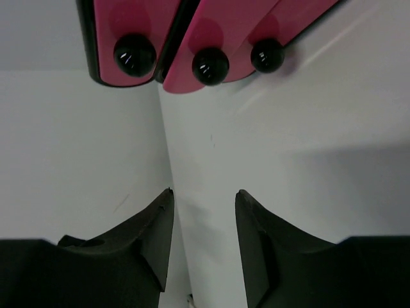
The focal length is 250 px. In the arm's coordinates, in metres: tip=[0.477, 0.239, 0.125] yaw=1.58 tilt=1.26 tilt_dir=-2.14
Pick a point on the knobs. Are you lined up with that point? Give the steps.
Knobs: pixel (211, 66)
Where the gripper would land if it went straight down: (360, 165)
Gap right in the picture ~ -0.066 m
Gap up in the picture ~ 0.075 m
Picture right, in the arm's axes = (cos(yaw), sin(yaw)) = (cos(1.58), sin(1.58)) = (-0.009, 1.000)
Picture up, in the arm's axes = (-sin(yaw), cos(yaw)) = (-1.000, -0.009)
Move = gap right * picture right + gap up * picture up = -0.066 * (-0.009, 1.000) + 0.075 * (-1.000, -0.009) = (-0.074, -0.067) m
Goal = tip + move = (0.477, 0.239) + (-0.074, -0.067) = (0.403, 0.172) m
Length of the move = sqrt((-0.074)**2 + (-0.067)**2) = 0.100 m
Lined up (within 0.02 m)? 0.100 >= 0.02, so no
